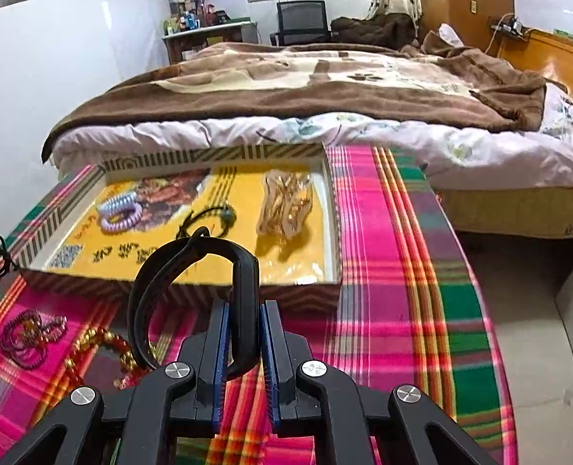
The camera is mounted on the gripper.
Prompt: I want to know how far the surface at <309, 230> is from the camera. (Unit: inches) Leave out the unit.
Response: 11.8

Prompt: How much is the distance from the surface at <408, 22> to the surface at <384, 42> in inches? Leave out the unit.
Response: 15.2

Prompt: Depth reading at the surface at <292, 136> in inches? Leave out the unit.
Response: 25.6

Prompt: How far does the surface at <408, 22> lie from the point of view of this shot in inches? Leave out the unit.
Response: 77.2

Prompt: Which sits further from the lens, the surface at <210, 167> or the surface at <384, 42>?
Response: surface at <384, 42>

Prompt: Need depth of the surface at <252, 352> from the camera. (Unit: inches) Leave out the unit.
Response: 4.1

Prompt: Could you estimate how far the surface at <243, 187> is from the camera in inches? Leave out the unit.
Response: 14.3

